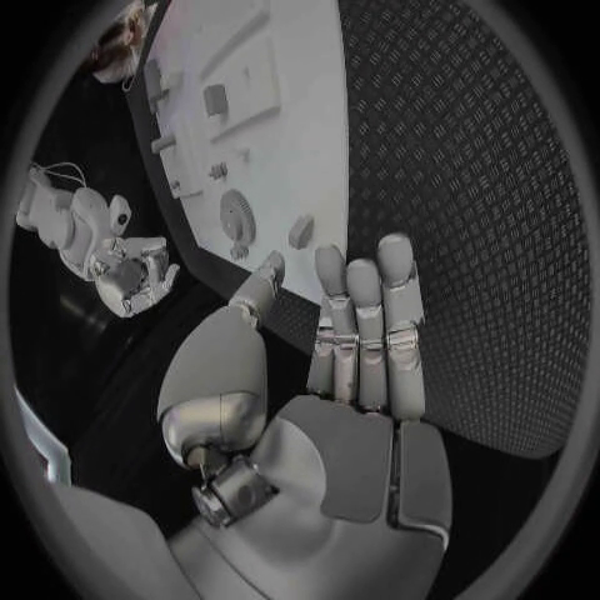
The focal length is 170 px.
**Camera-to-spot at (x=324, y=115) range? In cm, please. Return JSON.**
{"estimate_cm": 8.7}

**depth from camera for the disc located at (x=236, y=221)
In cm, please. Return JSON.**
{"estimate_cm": 18.0}

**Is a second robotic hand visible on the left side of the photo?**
Yes, a second robotic hand is visible on the left side.

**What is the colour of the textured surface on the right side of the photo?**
The textured surface is dark grey to black.

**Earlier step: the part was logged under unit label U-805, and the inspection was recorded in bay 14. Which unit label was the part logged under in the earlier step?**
Unit label U-805.

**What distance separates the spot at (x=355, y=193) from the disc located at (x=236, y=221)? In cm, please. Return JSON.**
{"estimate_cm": 13.6}

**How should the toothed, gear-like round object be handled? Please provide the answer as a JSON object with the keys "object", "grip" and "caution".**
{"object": "toothed round object", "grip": "Pinch it gently by opposite sides of its rim.", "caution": "Avoid pressing hard on the teeth."}

